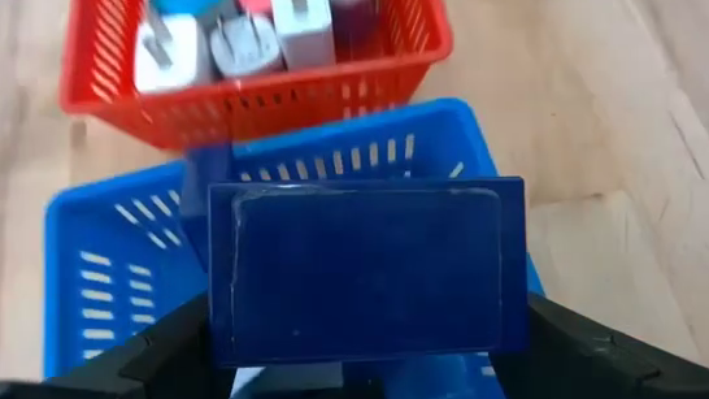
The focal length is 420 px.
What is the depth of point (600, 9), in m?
0.221
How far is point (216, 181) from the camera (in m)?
0.136
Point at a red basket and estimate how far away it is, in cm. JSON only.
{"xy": [248, 109], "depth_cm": 17.1}
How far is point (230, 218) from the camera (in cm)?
7.4
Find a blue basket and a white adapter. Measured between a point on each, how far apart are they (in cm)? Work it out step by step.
Blue basket: at (124, 273), depth ~ 16.4 cm
White adapter: at (309, 48), depth ~ 17.6 cm
Gap across the image ~ 11.7 cm
Depth gap = 17.6 - 16.4 = 1.2 cm
Total distance = sqrt(gap across the image**2 + depth gap**2) = sqrt(11.7**2 + 1.2**2) = 11.8 cm
